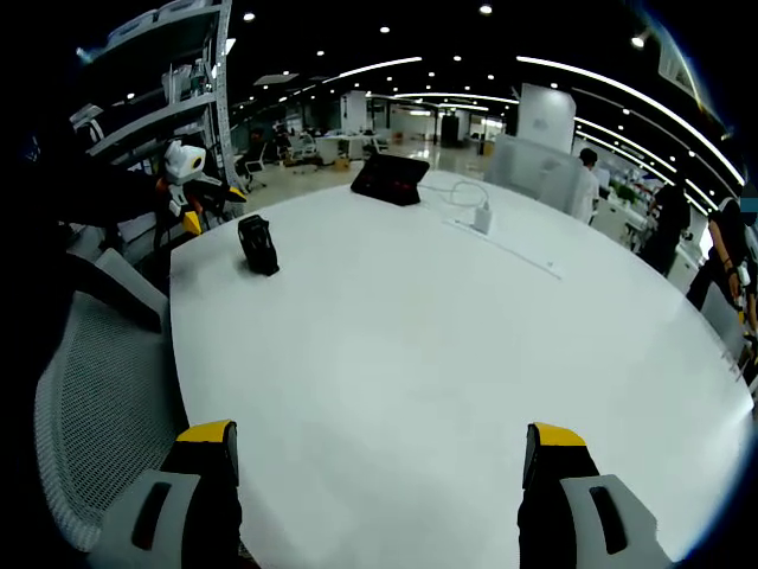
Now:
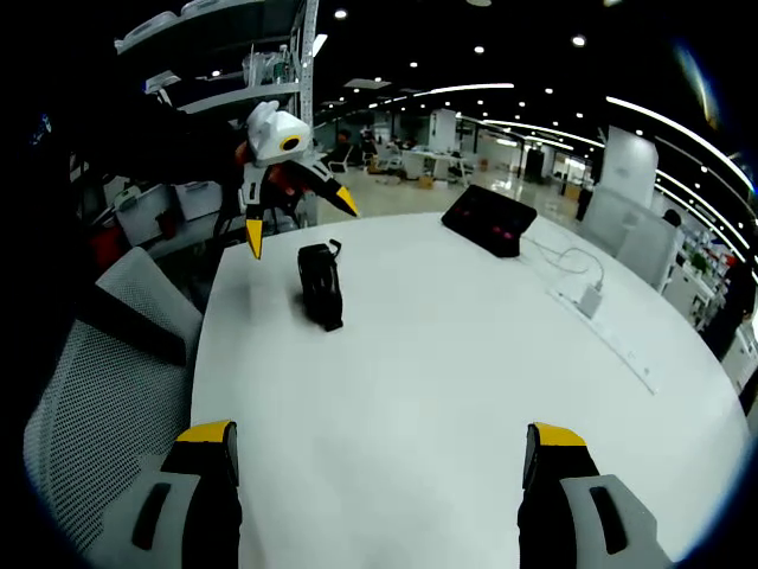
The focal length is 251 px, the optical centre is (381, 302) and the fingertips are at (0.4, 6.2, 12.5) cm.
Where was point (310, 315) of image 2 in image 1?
[253, 269]
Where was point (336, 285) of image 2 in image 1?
[270, 240]
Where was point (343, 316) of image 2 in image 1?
[278, 263]
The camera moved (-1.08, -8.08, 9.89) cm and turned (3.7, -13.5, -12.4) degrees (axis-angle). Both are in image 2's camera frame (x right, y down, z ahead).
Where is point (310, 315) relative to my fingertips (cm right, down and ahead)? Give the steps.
In image 1: (253, 269)
Lens distortion: too large to triangulate
Depth by eye ≈ 33.0 cm
Right of the camera ≈ -9.6 cm
Down from the camera ≈ 1.8 cm
Offset = (right, down, depth) - fingertips = (-9.6, 1.8, 33.0) - (0.4, 6.2, 12.5) = (-10.0, -4.4, 20.5) cm
Would closing now pinch that exact spot? no
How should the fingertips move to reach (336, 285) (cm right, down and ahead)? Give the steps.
In image 1: (270, 240)
Lens distortion: too large to triangulate
Depth by eye ≈ 31.1 cm
Right of the camera = (x - centre x) · depth / focal length = (336 - 381) · 31.1 / 251 = -5.6 cm
Down from the camera = (y - centre y) · depth / focal length = (285 - 302) · 31.1 / 251 = -2.1 cm
Offset = (right, down, depth) - fingertips = (-5.6, -2.1, 31.1) - (0.4, 6.2, 12.5) = (-6.0, -8.3, 18.6) cm
Would closing now pinch that exact spot? no
